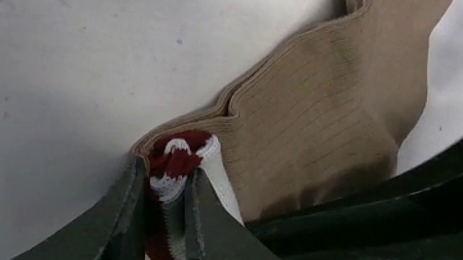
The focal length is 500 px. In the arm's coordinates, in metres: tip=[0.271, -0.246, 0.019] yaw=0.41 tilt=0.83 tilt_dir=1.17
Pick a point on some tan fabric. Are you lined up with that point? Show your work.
Tan fabric: at (313, 126)
Going straight down, the gripper lands at: (168, 176)
Offset right in the picture: about 0.067 m
Offset up in the picture: about 0.000 m
Picture right, in the arm's axes = (cos(yaw), sin(yaw)) = (cos(0.41), sin(0.41)) = (0.917, 0.399)
Picture up, in the arm's axes = (-sin(yaw), cos(yaw)) = (-0.399, 0.917)
Move = offset right * picture right + offset up * picture up = 0.067 * (0.917, 0.399) + 0.000 * (-0.399, 0.917) = (0.061, 0.027) m
New position = tip + move = (0.271, -0.246) + (0.061, 0.027) = (0.332, -0.219) m
Length of the move = sqrt(0.061^2 + 0.027^2) = 0.067 m
Lined up (within 0.02 m)? 0.067 >= 0.02, so no
